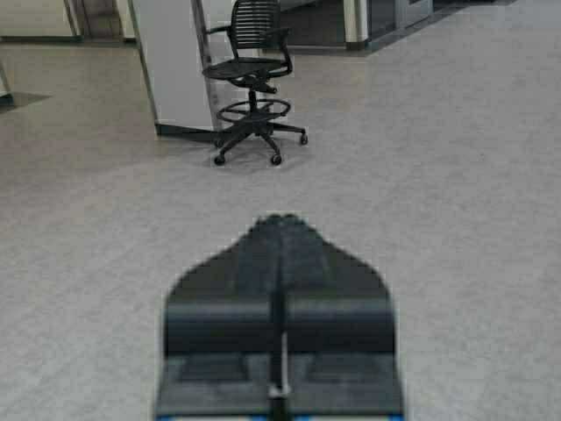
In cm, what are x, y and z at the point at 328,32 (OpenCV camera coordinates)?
(26.0, -184.0, 639.2)

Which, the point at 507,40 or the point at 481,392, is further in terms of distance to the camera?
the point at 507,40

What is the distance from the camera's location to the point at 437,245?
7.253 ft

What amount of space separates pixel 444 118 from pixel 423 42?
2311 mm

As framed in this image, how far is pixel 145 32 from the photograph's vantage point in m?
3.53

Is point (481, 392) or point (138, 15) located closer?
point (481, 392)

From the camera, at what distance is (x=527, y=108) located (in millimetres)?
3542

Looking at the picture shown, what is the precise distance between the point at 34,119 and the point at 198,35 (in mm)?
2047

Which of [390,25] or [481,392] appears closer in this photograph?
[481,392]

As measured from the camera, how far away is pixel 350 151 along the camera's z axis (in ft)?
10.51

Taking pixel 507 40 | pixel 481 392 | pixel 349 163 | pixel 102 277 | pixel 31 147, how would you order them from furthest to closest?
1. pixel 507 40
2. pixel 31 147
3. pixel 349 163
4. pixel 102 277
5. pixel 481 392

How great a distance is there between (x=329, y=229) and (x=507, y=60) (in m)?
2.97

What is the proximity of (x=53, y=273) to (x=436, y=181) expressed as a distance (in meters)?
1.76

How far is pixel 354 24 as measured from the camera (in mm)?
5406

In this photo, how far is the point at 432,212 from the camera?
96.37 inches

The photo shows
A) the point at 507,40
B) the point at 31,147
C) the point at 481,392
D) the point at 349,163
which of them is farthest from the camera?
the point at 507,40

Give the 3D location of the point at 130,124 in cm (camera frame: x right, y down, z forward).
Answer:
(-127.3, -52.2, 414.5)

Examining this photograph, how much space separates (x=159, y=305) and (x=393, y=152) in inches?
63.20

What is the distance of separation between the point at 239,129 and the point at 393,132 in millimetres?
926

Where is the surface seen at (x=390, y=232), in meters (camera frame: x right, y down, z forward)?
(0.349, 0.152, 2.332)

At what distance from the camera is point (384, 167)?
2.94m

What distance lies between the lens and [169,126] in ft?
12.32

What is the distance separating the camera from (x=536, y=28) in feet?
18.37
